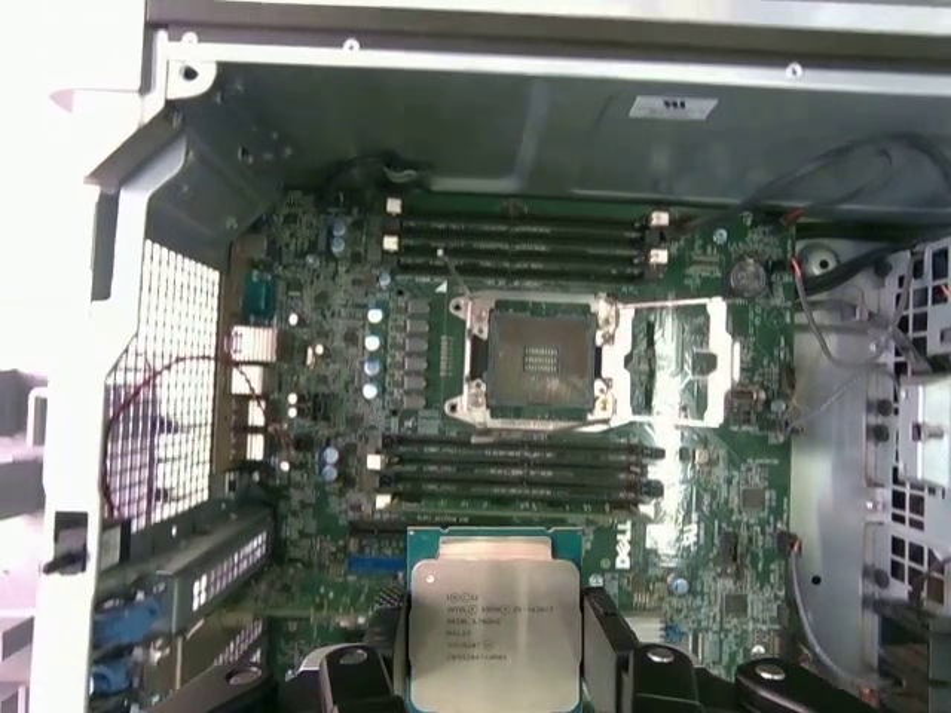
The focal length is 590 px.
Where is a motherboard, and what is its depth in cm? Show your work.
Location: (494, 360)
Edges: (238, 428), (788, 447)
Apparent size = √((788 - 238)² + (447 - 428)²) = 550 px
Actual size ≈ 30.1 cm
Distance = focal length · actual size / apparent size = 590 · 30.1 / 550 = 32.3 cm
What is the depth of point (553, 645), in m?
0.141
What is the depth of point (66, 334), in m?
0.184
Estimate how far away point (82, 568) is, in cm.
17.2
